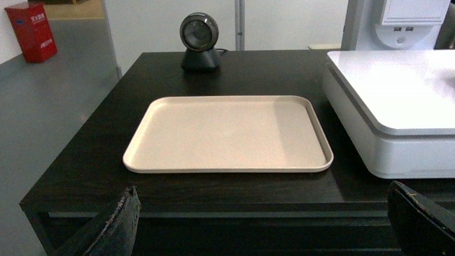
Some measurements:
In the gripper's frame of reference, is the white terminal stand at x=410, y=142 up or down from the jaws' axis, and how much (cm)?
down by 13.3
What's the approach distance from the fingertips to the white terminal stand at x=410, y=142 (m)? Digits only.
0.222
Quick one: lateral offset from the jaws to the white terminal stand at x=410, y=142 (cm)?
right by 19.9
